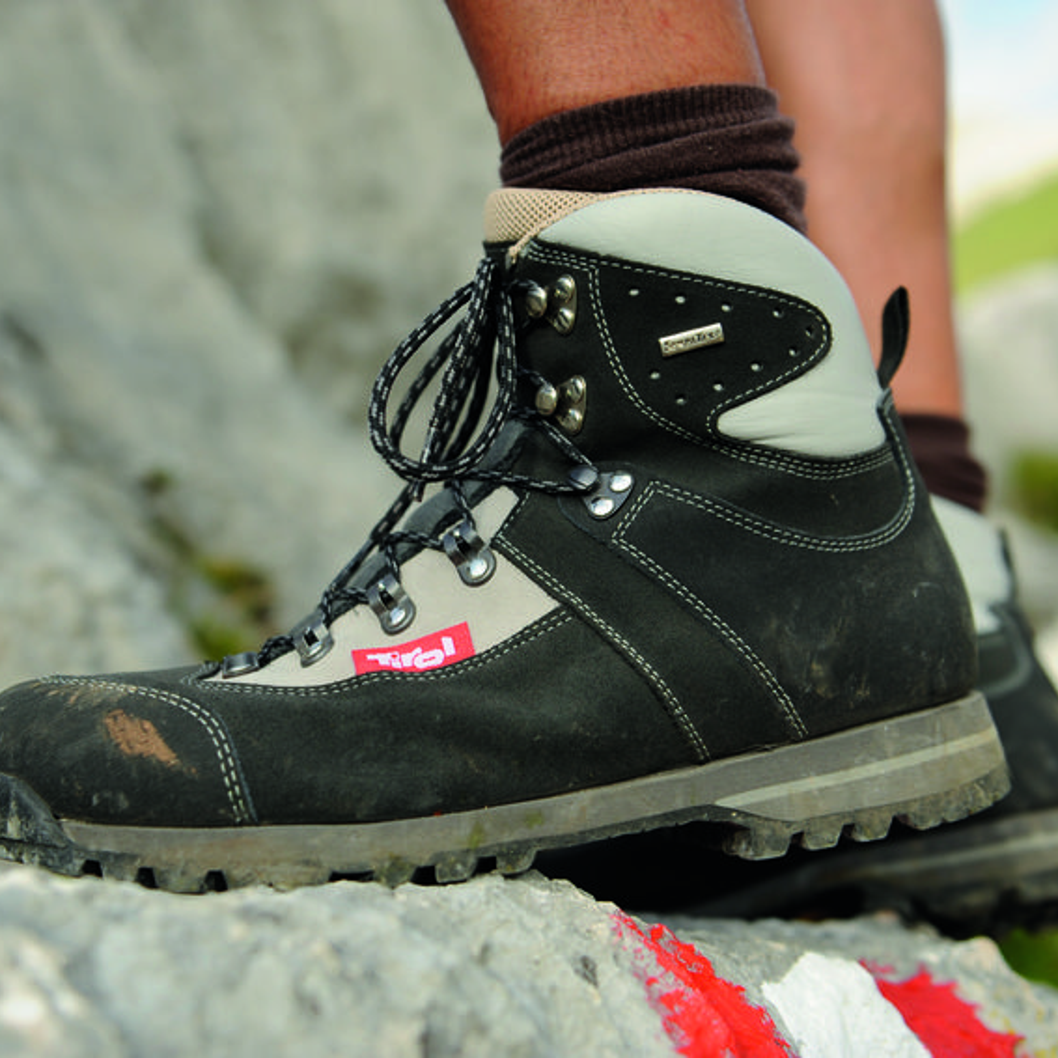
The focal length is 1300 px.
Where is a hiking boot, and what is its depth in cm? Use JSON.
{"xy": [562, 596], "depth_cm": 37.8}
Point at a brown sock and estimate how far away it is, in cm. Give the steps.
Pixel: (667, 148)
Endpoints: (506, 144), (793, 148)
Size in the image = √((793 - 506)² + (148 - 144)²) = 287 px
Real size ≈ 8.1 cm
Distance = focal length · real size / size in the image = 1300 · 8.1 / 287 = 36.7 cm
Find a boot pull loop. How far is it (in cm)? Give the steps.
Pixel: (892, 334)
Endpoints: (885, 387), (900, 288)
Size in the image = √((900 - 885)² + (387 - 288)²) = 100 px
Real size ≈ 3.2 cm
Distance = focal length · real size / size in the image = 1300 · 3.2 / 100 = 41.6 cm
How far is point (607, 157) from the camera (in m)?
0.364
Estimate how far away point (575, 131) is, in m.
0.363
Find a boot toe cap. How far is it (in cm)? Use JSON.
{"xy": [112, 754], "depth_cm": 35.2}
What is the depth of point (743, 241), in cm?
37.1
